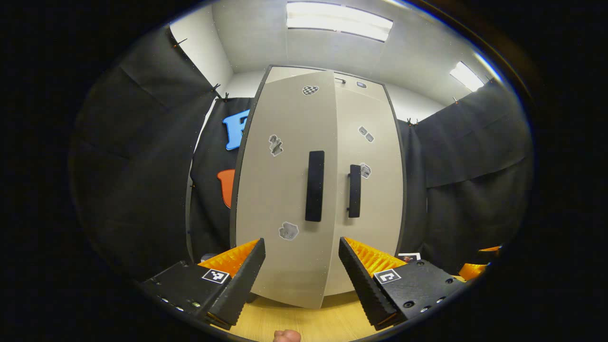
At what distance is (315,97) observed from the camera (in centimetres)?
37.7

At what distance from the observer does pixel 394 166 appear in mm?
394

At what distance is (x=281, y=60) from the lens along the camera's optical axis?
1.594 metres

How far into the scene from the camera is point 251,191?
0.356 meters

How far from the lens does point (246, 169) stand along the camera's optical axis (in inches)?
14.72

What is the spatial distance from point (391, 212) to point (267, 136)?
1.376 feet

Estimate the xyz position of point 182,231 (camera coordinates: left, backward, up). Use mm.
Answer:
(736, -646, -399)

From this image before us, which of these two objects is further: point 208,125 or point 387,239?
point 208,125

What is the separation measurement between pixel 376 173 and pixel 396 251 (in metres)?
0.293

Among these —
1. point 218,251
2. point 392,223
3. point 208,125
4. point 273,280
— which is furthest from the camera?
point 208,125

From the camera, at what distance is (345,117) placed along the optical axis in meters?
0.388

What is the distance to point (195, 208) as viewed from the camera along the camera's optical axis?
0.794 metres

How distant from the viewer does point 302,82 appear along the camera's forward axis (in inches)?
15.87

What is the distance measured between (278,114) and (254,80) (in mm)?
2050

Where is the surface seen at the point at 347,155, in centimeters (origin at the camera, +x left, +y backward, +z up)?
(-11.1, -36.2, 5.2)

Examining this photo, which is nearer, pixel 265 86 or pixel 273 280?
pixel 273 280

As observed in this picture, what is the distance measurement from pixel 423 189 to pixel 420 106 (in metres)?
1.714

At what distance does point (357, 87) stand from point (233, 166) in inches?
34.79

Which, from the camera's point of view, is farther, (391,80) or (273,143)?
(391,80)

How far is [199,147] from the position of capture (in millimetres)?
888

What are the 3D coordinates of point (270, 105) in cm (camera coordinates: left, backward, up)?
(9.8, -41.0, 23.5)

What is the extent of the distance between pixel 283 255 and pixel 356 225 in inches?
7.57

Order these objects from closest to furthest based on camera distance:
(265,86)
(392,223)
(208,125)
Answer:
1. (392,223)
2. (265,86)
3. (208,125)
